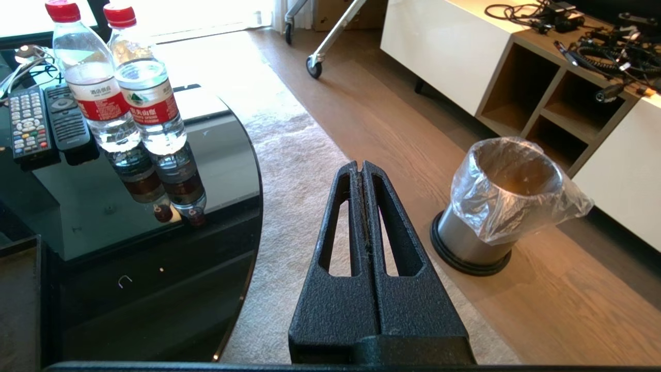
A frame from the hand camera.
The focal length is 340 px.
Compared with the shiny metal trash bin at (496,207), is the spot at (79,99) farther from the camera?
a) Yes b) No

b)

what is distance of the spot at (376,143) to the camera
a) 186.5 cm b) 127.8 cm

b)

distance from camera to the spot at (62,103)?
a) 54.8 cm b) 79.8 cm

a)

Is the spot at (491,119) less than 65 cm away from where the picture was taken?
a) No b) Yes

a)

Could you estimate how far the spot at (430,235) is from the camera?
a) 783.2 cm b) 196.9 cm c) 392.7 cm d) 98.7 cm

d)

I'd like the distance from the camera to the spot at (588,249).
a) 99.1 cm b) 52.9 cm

a)

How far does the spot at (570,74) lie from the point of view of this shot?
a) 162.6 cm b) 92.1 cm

b)

